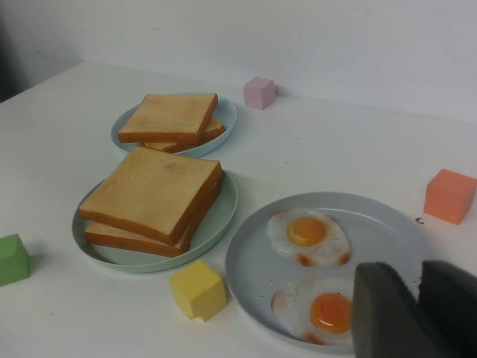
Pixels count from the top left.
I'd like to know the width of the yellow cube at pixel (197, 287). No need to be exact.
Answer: Approximately 5 centimeters.
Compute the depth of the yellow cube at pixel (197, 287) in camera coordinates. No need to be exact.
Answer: That's 39 centimeters.
